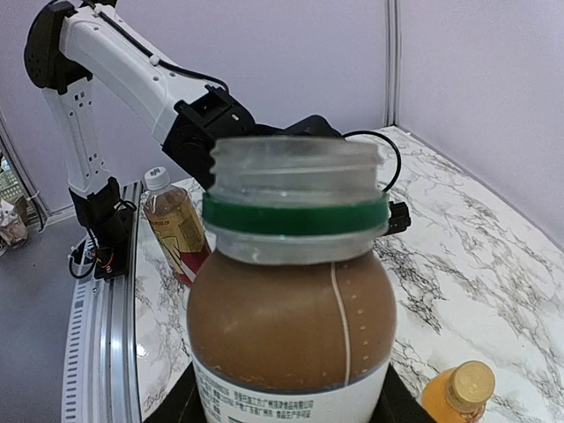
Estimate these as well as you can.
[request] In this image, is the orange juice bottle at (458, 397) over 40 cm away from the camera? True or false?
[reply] False
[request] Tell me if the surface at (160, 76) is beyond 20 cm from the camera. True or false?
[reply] True
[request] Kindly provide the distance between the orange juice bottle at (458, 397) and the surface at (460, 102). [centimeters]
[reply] 62.2
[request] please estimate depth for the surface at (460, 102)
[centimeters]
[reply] 57.2
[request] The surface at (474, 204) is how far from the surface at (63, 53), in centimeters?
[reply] 69.2
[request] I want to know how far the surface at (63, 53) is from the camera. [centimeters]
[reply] 24.9
